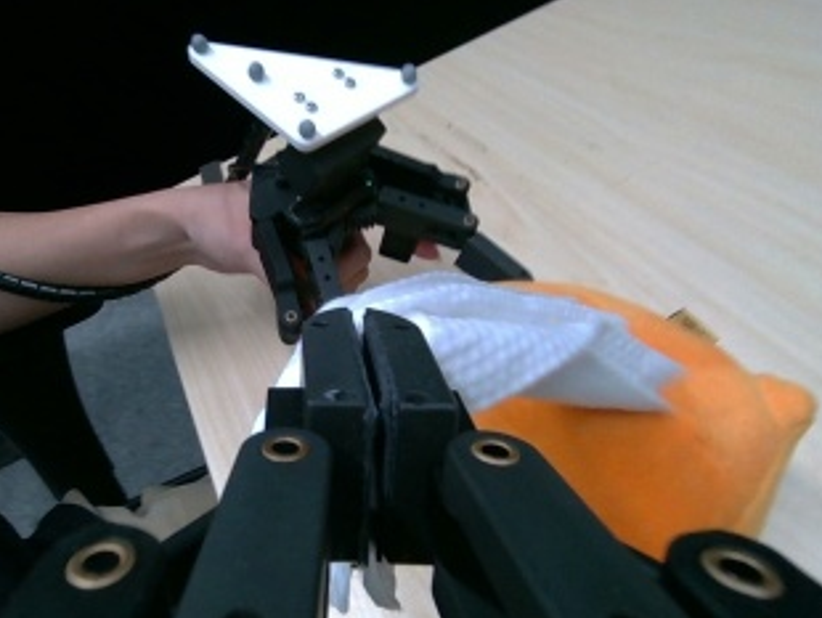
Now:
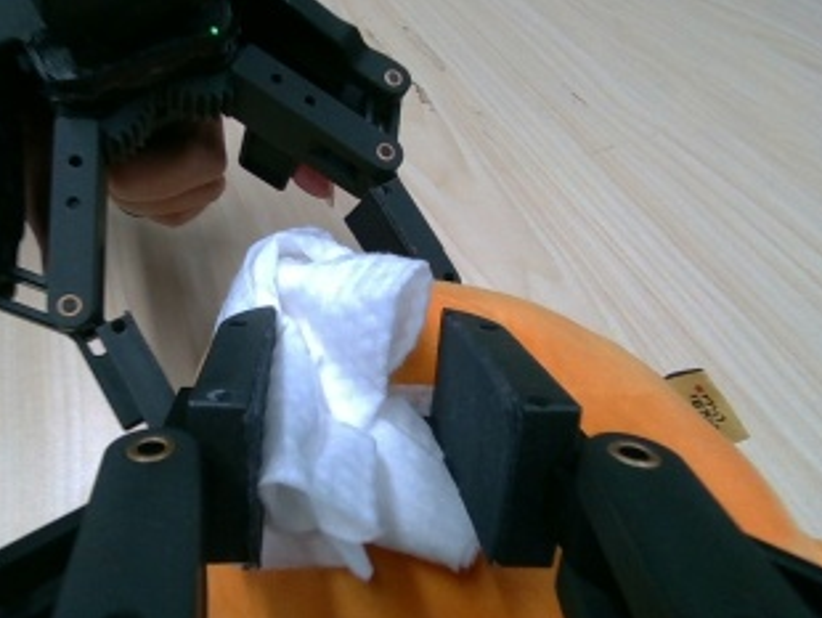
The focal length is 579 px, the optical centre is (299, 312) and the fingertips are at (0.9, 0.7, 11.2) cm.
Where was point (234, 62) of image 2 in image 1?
[379, 196]
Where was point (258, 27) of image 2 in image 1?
[385, 177]
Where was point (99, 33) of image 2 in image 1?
[319, 197]
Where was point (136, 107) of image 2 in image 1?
[337, 228]
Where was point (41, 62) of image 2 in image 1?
[297, 217]
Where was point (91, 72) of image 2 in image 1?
[320, 216]
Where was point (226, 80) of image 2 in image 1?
[377, 206]
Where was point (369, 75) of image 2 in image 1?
[447, 186]
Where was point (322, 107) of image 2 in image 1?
[428, 207]
